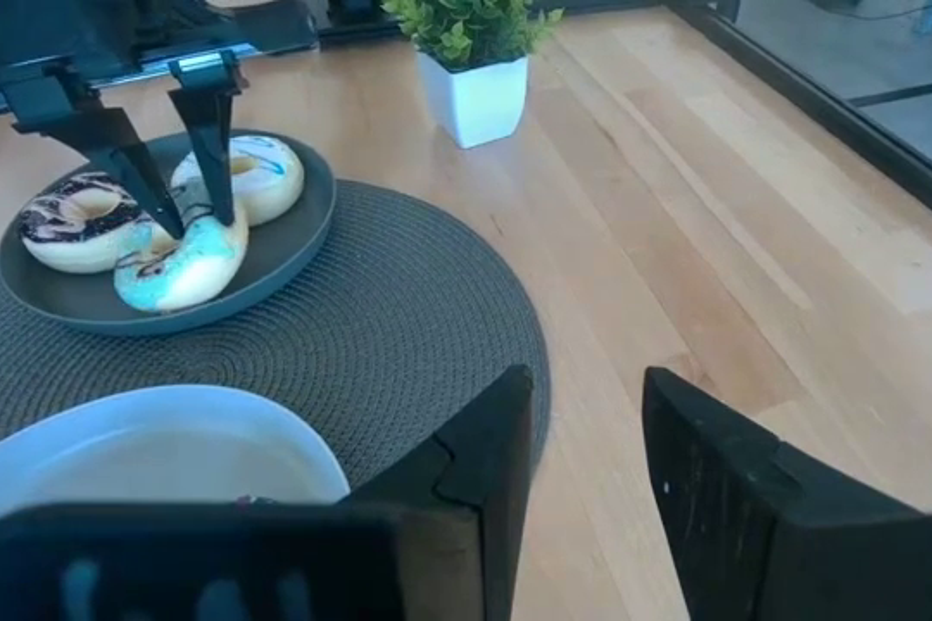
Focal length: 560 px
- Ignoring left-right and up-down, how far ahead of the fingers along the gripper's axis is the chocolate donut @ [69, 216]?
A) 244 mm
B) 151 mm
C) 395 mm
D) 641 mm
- A
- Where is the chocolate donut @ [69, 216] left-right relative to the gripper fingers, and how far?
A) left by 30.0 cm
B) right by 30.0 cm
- A
